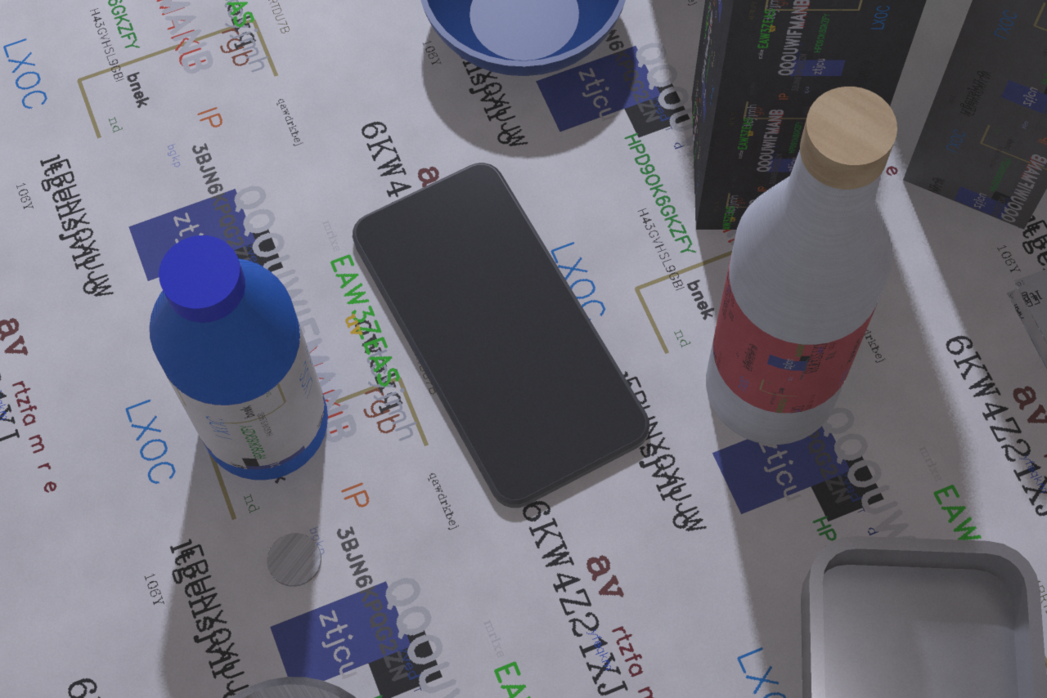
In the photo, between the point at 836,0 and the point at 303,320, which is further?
the point at 303,320

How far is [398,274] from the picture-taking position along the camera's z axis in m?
0.806

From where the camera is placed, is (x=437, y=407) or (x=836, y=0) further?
(x=437, y=407)

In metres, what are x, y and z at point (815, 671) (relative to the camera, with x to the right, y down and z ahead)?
(0.120, 0.132, 0.711)

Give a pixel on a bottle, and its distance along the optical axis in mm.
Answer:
(805, 276), 636 mm

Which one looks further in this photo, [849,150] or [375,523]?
[375,523]

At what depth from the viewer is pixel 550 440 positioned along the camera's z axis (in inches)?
30.43

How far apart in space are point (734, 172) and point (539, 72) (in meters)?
0.115

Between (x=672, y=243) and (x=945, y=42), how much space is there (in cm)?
17.6

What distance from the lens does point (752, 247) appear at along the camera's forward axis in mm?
650

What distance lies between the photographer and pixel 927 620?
0.744 meters

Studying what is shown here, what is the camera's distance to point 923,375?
0.791 metres

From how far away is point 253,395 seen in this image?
68.8cm

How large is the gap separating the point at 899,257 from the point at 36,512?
0.411 m

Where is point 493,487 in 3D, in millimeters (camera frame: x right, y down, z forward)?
(-13, 61, 765)

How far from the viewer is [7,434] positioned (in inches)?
30.98

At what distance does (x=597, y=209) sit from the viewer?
82.6 cm

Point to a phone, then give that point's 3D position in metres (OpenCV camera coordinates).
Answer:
[500,335], at (-0.011, -0.006, 0.793)

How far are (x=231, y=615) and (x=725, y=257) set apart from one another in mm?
279
